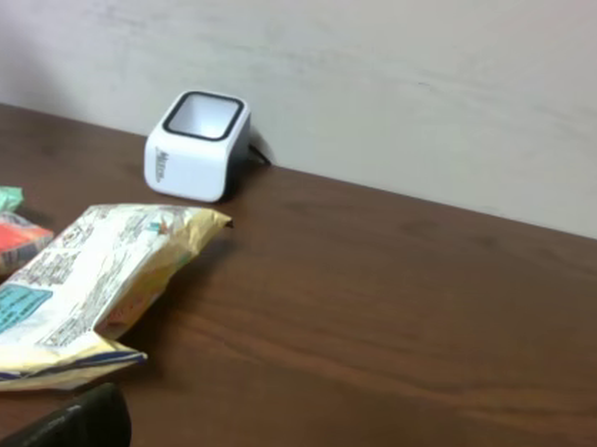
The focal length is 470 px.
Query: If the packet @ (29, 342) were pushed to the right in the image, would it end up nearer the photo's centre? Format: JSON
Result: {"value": "yes"}
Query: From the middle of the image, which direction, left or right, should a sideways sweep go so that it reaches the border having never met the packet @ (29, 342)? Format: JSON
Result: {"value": "right"}
